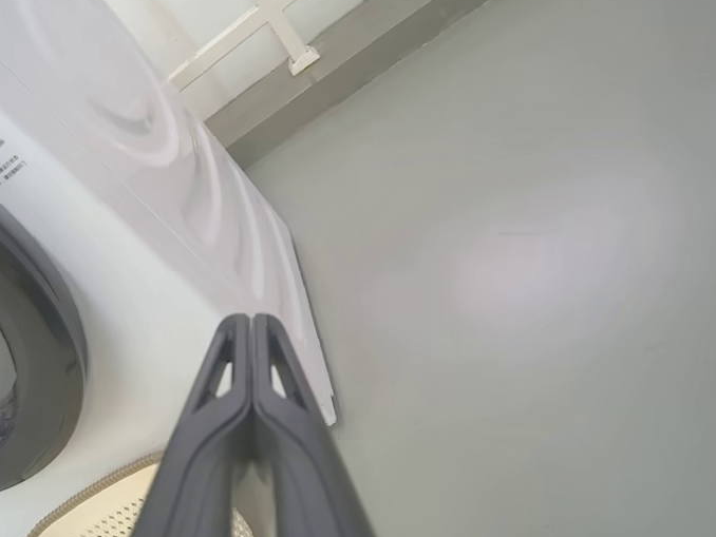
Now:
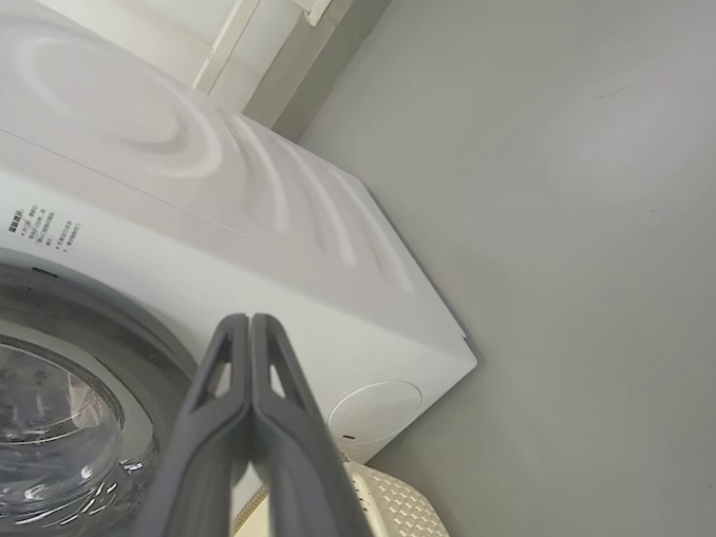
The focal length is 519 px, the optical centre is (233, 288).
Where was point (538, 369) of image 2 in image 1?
[385, 441]
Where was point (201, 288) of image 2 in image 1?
[118, 265]
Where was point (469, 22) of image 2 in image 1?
[425, 128]
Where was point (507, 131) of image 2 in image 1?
[425, 231]
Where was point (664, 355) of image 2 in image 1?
[489, 458]
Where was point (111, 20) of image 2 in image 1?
out of view
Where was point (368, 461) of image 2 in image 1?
hidden
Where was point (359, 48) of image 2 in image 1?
[326, 110]
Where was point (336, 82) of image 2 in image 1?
[296, 132]
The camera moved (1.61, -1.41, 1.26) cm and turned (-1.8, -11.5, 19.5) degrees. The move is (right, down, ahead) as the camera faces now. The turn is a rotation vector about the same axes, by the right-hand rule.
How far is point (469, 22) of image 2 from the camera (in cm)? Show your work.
In image 1: (425, 128)
Lens distortion: small
With the camera's turn undone = (425, 128) rotated by (1.8, 11.5, -19.5) degrees = (478, 15)
Shift in x = 478 − 469 = 9 px, too small to triangulate
Depth ≈ 83.6 cm
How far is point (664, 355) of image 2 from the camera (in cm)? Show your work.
In image 1: (489, 458)
Lens distortion: too large to triangulate
Depth ≈ 42.6 cm
